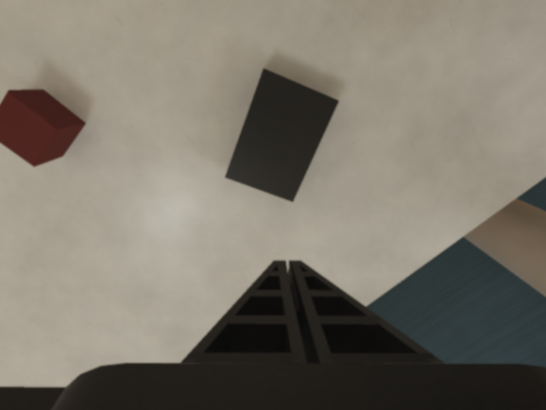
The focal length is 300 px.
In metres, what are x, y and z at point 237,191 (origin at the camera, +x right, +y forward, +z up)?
(-0.035, 0.293, 0.014)

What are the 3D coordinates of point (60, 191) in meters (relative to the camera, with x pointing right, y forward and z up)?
(-0.207, 0.283, 0.014)

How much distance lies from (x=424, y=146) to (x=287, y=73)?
0.479ft

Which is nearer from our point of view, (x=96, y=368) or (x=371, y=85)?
(x=96, y=368)

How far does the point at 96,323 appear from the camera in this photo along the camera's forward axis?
34.5 cm

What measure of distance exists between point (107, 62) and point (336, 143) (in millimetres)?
210

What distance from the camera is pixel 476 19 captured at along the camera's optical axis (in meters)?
0.249

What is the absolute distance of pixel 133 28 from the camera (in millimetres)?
237

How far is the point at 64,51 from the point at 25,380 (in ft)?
1.336

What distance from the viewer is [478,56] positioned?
25.9cm

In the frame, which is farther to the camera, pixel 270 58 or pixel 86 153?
pixel 86 153

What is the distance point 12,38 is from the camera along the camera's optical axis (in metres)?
0.235

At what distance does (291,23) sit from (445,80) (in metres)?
0.143

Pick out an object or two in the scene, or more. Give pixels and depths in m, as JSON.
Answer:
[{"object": "cube", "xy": [34, 126], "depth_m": 0.221}, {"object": "box", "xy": [280, 135], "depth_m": 0.249}]

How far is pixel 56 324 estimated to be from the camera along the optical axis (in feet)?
1.124

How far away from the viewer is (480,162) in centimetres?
29.5

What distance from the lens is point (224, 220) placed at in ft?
0.996

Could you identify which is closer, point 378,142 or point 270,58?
point 270,58
